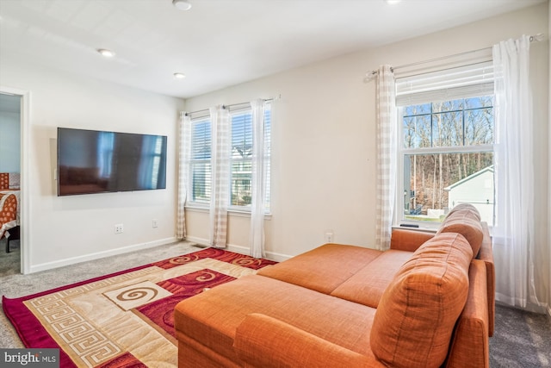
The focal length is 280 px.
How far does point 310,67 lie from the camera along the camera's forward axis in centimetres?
350

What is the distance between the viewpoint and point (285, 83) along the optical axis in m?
3.73

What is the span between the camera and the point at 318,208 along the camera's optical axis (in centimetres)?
345

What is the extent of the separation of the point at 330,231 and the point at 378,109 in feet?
4.77

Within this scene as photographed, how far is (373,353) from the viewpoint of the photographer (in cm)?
98

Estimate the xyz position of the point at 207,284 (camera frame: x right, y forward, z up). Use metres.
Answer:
(-0.71, 2.99, -1.06)

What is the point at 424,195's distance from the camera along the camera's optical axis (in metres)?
2.88

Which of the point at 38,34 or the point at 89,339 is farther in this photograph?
the point at 38,34

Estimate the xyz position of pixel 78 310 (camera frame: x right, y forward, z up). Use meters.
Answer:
(-1.66, 2.39, -1.07)

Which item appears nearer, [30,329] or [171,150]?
[30,329]

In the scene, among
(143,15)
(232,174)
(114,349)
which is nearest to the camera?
(114,349)

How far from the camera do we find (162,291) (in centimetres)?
280

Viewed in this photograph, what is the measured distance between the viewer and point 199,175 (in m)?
4.95

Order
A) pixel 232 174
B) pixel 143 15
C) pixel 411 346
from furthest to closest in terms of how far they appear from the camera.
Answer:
1. pixel 232 174
2. pixel 143 15
3. pixel 411 346

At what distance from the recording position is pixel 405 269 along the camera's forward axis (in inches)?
39.8

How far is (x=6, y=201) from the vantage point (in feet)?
13.4

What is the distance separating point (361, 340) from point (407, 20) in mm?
2604

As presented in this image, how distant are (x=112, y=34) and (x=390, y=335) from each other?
3294mm

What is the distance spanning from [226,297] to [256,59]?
2745mm

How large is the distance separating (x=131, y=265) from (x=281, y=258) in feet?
6.41

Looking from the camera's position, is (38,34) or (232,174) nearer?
(38,34)

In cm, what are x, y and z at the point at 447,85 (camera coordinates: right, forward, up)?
(163, 268, 93)

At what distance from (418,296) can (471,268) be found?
2.37 ft
